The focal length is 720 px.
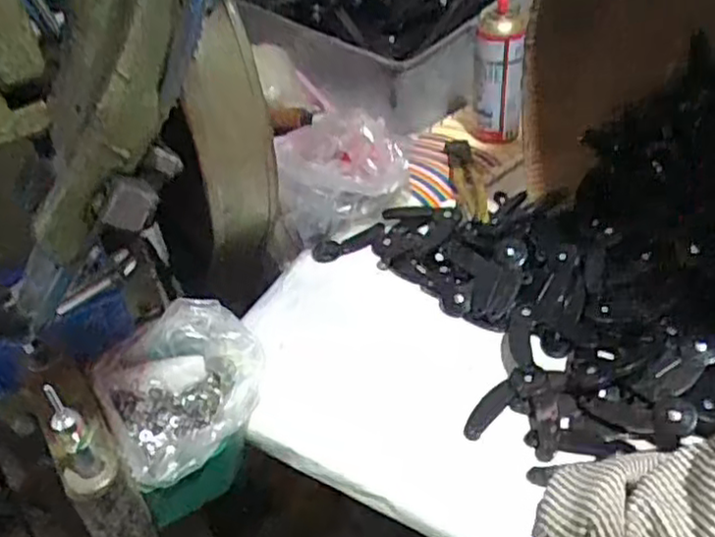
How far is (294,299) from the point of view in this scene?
0.768m

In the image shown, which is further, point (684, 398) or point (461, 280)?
point (461, 280)

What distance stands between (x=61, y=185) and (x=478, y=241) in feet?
1.732

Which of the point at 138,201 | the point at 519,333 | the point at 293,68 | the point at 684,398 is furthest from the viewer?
the point at 293,68

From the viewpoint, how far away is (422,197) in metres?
0.846

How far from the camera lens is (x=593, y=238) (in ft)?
2.379

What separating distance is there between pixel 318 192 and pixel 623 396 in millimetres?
359

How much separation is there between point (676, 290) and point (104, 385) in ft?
1.753

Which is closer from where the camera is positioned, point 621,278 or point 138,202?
point 138,202

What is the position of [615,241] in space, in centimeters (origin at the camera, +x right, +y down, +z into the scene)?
(25.7, -2.7, 71.7)

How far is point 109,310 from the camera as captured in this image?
57.1 centimetres

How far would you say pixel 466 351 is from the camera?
69.8 cm

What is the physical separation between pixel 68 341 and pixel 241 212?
0.240 meters

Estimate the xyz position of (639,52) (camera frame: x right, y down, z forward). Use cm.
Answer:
(26.0, -19.8, 66.1)

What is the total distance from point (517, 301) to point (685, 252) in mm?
167

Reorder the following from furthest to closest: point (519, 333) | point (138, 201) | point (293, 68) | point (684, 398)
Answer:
point (293, 68) > point (519, 333) > point (684, 398) > point (138, 201)

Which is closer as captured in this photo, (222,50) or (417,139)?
(222,50)

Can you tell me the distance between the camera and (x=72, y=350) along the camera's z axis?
1.812 feet

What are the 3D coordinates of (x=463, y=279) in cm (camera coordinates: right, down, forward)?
(10.8, 1.2, 73.5)

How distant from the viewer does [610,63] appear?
658mm

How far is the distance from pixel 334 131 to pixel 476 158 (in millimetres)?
226

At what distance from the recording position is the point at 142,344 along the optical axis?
0.617 meters

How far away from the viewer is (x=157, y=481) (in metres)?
0.541
